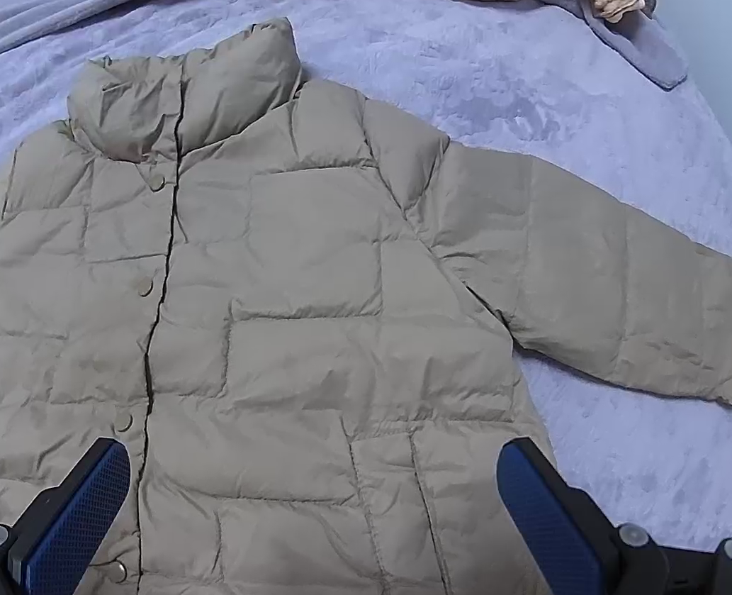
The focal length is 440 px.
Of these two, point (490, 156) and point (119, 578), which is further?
point (490, 156)

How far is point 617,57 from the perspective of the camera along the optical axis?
45.7 centimetres

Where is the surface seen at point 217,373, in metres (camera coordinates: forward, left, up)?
(0.268, 0.096, -0.049)

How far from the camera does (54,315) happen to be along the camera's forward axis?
286mm

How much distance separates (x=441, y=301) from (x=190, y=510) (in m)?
0.209

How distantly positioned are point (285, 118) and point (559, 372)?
0.296m

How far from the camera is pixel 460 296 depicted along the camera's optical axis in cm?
28.7

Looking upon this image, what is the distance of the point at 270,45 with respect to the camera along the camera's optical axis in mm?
326

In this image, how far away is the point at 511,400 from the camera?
0.891 ft

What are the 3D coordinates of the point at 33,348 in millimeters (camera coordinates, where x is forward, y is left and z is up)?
(273, 262, -39)

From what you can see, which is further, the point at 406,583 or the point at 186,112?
the point at 186,112

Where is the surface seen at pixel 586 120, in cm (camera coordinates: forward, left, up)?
(39.9, -24.1, 18.9)

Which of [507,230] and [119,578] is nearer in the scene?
[119,578]

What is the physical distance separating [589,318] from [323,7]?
1.563ft

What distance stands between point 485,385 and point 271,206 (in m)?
0.202

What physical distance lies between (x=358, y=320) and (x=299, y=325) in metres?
0.038

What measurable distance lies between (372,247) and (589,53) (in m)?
0.432

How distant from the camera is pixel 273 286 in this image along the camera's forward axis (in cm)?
29.5

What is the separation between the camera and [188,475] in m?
0.238

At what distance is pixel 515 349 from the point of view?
306 mm

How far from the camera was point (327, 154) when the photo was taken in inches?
13.04
